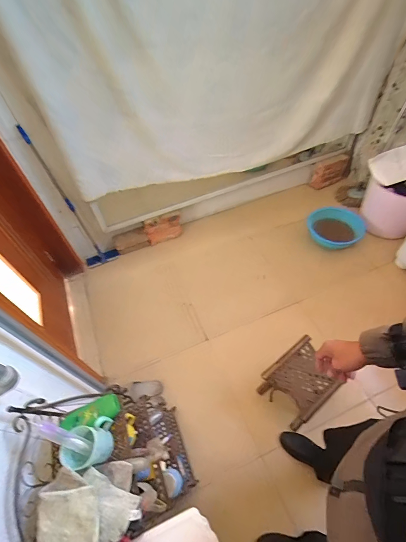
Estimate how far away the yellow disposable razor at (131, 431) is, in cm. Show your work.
Opposite edges: (128, 412), (132, 446)
Actual span across the view ≈ 10.6 cm
Span in the image = √((132 - 128)² + (446 - 412)²) = 34 px
Focal length ≈ 270 px
Distance from the camera = focal length × actual span / span in the image = 270 × 10.6 / 34 = 84.2 cm
